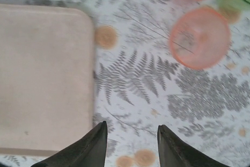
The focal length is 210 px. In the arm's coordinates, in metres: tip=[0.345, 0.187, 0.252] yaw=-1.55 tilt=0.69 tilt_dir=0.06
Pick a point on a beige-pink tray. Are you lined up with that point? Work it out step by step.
Beige-pink tray: at (26, 76)
Going straight down, the gripper lands at: (137, 88)
Error right in the image ≈ -0.201 m
Error up in the image ≈ 0.022 m
Image right, in the arm's axes = (cos(yaw), sin(yaw)) = (cos(-1.55), sin(-1.55)) = (0.021, -1.000)
Image up, in the arm's axes = (-sin(yaw), cos(yaw)) = (1.000, 0.021)
Move = error right × image right + error up × image up = -0.201 × (0.021, -1.000) + 0.022 × (1.000, 0.021) = (0.018, 0.201) m
Goal = tip + move = (0.345, 0.187) + (0.018, 0.201) = (0.363, 0.388) m
Length of the move = √(0.018² + 0.201²) = 0.202 m
Lined up (within 0.02 m)? 0.202 ≥ 0.02, so no
